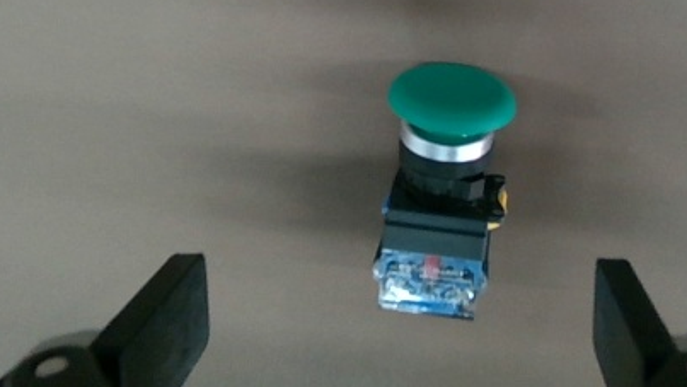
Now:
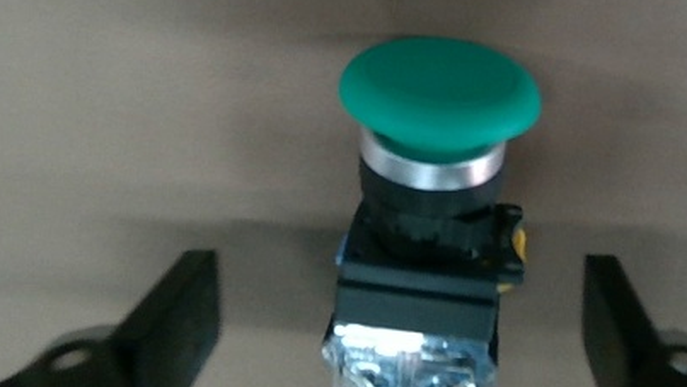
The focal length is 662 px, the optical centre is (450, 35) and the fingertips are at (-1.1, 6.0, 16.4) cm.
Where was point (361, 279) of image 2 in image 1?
[398, 220]
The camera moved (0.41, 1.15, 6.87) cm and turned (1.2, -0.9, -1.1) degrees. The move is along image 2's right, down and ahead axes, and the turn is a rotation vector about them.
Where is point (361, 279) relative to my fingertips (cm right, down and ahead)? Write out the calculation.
Match in image 1: (398, 220)
Lens distortion: small
Without the rotation = (398, 220) rotated by (-1.2, 0.9, 1.1) degrees = (404, 234)
Shift in y = 234 - 279 = -45 px
Pixels from centre = 234 - 35 = 199 px
Depth = (focal length * move down - pixels from centre * move ahead) / shift = (662 * 1.15 - 199 * 6.87) / (-45) = (761.3 - 1367.13) / (-45) = -605.83 / (-45) = 13.5 cm
Right of the camera = (x - centre x) * depth / focal length = (361 - 450) * 13.5 / 662 = -1.8 cm
Down from the camera = (y - centre y) * depth / focal length = (279 - 35) * 13.5 / 662 = 5.0 cm
From the fingertips = (right, down, depth) - fingertips = (-1.8, 5.0, 13.5) - (-1.1, 6.0, 16.4) = (-0.7, -1.0, -2.9) cm
If I closed now, would that point be between the fingertips? maybe
